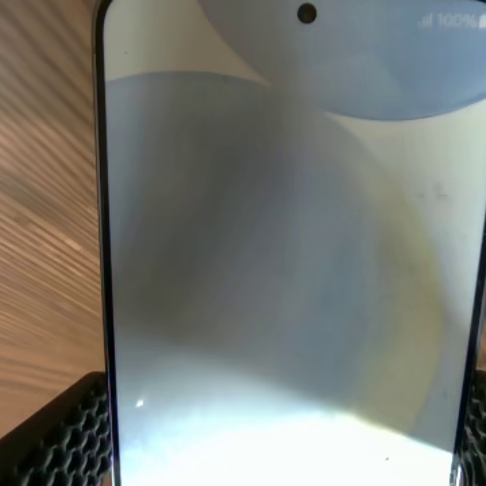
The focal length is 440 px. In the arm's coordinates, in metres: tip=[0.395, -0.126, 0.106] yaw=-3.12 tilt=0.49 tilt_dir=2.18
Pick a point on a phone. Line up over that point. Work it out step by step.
Phone: at (301, 116)
Where the gripper would land: (269, 399)
Error right in the image ≈ 0.013 m
Error up in the image ≈ 0.052 m
Image right, in the arm's axes = (cos(yaw), sin(yaw)) = (cos(-3.12), sin(-3.12)) = (-1.000, -0.022)
Image up, in the arm's axes = (-sin(yaw), cos(yaw)) = (0.022, -1.000)
Move = error right × image right + error up × image up = 0.013 × (-1.000, -0.022) + 0.052 × (0.022, -1.000) = (-0.012, -0.052) m
Goal = tip + move = (0.395, -0.126) + (-0.012, -0.052) = (0.383, -0.178) m
Length of the move = √((-0.012)² + (-0.052)²) = 0.053 m
Already lined up (within 0.02 m)? 0.053 ≥ 0.02, so no
